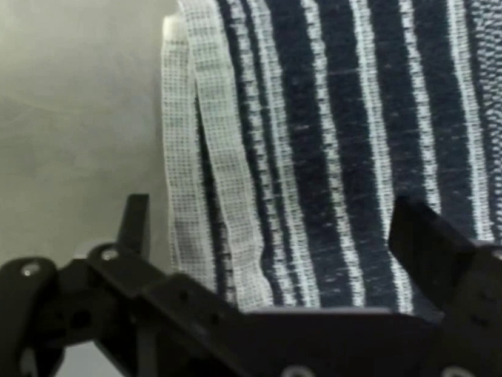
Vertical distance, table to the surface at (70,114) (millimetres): 0
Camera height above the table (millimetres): 181
